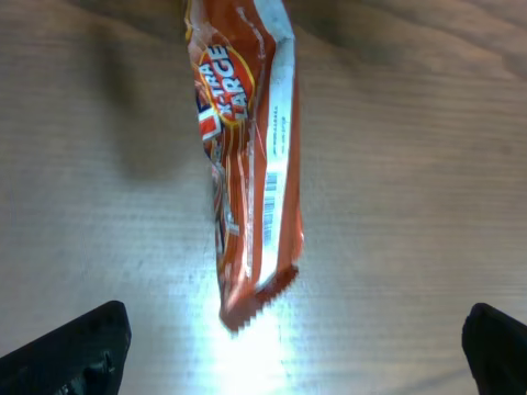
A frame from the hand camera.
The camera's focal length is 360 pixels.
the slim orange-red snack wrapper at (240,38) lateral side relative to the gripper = left
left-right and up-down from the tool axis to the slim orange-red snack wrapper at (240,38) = left 0.02 m, then up 0.07 m
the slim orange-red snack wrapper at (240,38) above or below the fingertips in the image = above
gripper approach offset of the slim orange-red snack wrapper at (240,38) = 0.07 m
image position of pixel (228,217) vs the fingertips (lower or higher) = higher
